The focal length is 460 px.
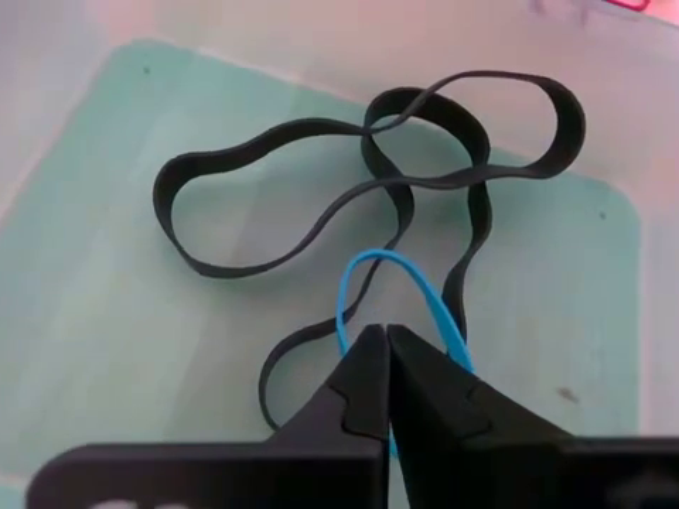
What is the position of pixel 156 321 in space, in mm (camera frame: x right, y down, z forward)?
(-60, 22, 149)

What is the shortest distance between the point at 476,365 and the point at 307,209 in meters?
0.082

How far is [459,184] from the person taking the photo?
15.8 centimetres

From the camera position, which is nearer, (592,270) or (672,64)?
(592,270)

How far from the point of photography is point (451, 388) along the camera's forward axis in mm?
72

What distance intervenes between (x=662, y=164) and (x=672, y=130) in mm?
23

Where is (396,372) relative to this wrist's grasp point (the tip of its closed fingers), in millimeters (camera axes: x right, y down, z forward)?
(1, 2, -25)

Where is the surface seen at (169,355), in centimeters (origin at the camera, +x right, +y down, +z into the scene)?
(-5.4, 3.2, 14.5)

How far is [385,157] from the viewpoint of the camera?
175 mm

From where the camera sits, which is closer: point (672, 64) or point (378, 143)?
point (378, 143)

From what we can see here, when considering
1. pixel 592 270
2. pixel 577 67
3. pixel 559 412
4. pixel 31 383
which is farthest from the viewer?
pixel 577 67

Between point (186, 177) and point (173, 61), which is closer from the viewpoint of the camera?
point (186, 177)

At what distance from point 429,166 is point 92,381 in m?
0.143

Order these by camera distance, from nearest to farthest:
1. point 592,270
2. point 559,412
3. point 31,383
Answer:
1. point 31,383
2. point 559,412
3. point 592,270

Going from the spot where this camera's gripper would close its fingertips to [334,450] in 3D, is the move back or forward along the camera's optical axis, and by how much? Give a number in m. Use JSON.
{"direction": "back", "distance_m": 0.074}

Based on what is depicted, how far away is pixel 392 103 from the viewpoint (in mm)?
184

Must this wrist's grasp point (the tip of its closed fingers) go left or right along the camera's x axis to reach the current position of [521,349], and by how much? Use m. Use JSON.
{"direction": "right", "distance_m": 0.055}

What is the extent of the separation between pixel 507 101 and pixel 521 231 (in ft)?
0.217

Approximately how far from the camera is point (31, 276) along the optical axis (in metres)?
0.148

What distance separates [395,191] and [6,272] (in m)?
0.135

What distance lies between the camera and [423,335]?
0.160 metres

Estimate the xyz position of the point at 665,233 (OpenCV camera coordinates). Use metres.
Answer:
(0.139, -0.009, 0.193)

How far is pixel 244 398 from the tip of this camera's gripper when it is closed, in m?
0.059

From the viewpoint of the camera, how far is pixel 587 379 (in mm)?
163

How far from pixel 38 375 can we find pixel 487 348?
14.6 centimetres

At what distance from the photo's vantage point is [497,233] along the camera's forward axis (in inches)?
7.11

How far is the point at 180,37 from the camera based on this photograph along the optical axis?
194mm
